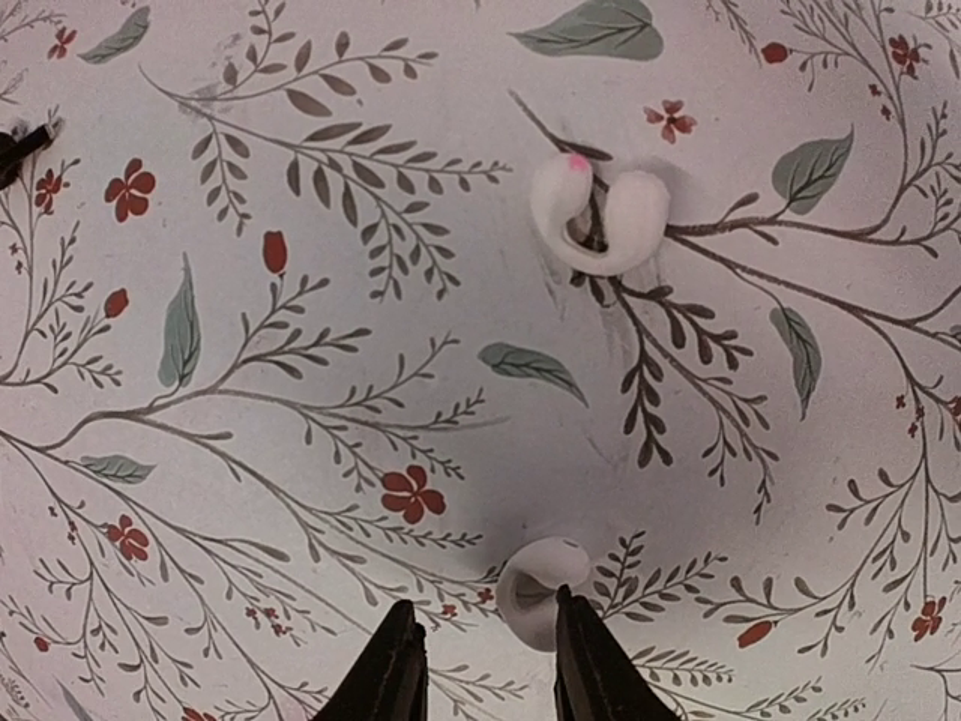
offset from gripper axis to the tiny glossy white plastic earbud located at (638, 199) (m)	right by 0.028, up by 0.076
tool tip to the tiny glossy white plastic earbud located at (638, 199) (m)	0.087
